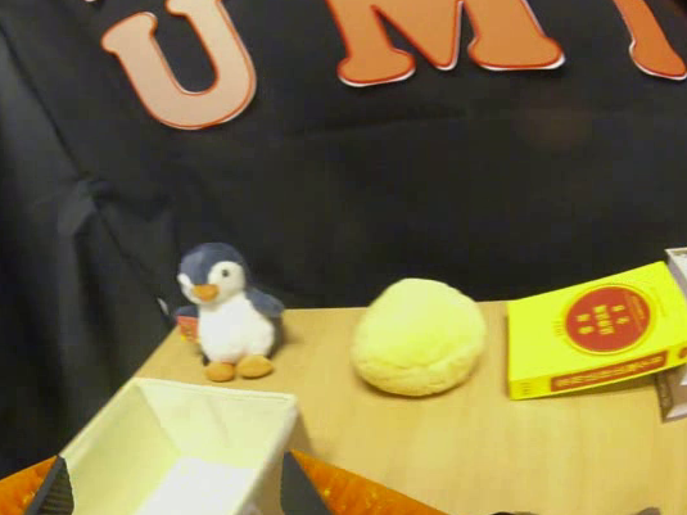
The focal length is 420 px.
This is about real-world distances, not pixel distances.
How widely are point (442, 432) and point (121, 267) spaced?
845mm

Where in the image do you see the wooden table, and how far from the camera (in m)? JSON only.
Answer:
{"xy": [495, 468], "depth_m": 0.390}

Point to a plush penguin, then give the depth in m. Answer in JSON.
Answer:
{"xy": [227, 311], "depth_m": 0.583}

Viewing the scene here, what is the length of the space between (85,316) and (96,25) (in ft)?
2.566

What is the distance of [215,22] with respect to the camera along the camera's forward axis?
1.984ft

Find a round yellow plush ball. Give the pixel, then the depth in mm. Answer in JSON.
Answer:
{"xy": [417, 335], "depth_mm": 479}

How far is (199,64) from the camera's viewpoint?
0.662 metres

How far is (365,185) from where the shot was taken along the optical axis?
28.11 inches

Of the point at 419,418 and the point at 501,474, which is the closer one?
the point at 501,474

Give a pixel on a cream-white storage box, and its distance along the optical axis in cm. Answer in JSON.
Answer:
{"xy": [238, 415], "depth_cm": 35.2}

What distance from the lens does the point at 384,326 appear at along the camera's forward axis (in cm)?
50.2

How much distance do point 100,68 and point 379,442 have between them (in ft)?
3.046

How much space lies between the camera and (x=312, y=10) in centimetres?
56.3

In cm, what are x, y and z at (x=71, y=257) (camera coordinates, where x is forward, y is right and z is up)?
(82.1, -61.7, 0.9)

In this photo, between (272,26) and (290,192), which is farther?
(290,192)

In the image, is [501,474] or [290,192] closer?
[501,474]

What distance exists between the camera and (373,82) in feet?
2.007

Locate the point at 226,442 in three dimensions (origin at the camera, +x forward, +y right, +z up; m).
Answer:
(0.385, -0.107, -0.219)

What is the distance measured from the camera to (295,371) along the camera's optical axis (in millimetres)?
605

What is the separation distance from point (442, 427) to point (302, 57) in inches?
24.76

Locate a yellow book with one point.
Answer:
(600, 330)

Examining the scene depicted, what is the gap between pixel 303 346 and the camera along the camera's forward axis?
0.657 m
